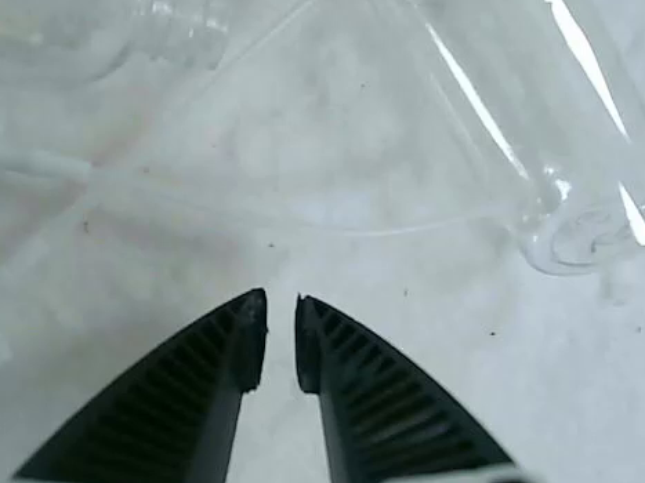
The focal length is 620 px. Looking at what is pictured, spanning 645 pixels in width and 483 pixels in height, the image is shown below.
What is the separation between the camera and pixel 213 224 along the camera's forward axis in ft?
0.456

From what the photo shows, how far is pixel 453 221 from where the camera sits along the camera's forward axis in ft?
0.537

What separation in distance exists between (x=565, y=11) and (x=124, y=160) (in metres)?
0.127

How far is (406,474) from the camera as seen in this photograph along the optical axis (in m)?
0.082

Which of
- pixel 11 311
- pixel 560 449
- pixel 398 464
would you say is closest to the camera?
pixel 398 464

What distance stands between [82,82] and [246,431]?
0.084 m

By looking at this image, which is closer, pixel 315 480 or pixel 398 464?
pixel 398 464

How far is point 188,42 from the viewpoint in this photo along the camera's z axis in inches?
5.31

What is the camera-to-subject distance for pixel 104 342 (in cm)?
13.1

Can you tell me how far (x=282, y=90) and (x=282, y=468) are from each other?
0.289 feet

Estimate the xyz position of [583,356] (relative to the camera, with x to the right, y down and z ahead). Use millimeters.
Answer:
(74, 33, 180)

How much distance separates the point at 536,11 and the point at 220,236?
0.107 metres

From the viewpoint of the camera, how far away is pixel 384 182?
6.15 inches

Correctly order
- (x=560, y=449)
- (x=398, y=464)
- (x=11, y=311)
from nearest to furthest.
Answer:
(x=398, y=464)
(x=11, y=311)
(x=560, y=449)

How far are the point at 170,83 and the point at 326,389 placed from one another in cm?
7.4

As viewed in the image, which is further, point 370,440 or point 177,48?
point 177,48

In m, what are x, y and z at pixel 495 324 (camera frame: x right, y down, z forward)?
(0.046, 0.022, 0.168)

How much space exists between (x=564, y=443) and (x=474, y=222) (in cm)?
6.9

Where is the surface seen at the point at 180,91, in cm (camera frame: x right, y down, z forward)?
(-3.1, -3.3, 13.5)

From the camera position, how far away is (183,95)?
0.135m

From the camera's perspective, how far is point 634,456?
0.190 metres

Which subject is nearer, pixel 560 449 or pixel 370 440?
pixel 370 440

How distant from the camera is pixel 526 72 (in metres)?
0.169
